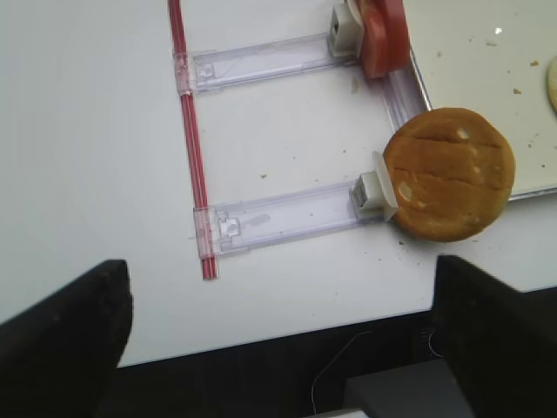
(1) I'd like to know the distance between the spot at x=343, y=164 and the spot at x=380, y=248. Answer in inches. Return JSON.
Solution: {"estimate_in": 2.8}
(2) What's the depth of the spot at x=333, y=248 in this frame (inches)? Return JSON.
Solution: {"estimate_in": 12.4}
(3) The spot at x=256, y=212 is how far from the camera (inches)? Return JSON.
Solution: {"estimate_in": 12.8}
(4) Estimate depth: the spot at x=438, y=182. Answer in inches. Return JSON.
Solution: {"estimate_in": 11.1}
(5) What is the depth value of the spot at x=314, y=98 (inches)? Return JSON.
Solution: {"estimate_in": 13.9}
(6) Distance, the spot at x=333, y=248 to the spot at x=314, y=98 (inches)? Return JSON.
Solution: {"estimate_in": 4.9}
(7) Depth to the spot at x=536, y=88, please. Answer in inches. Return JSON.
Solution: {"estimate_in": 13.6}
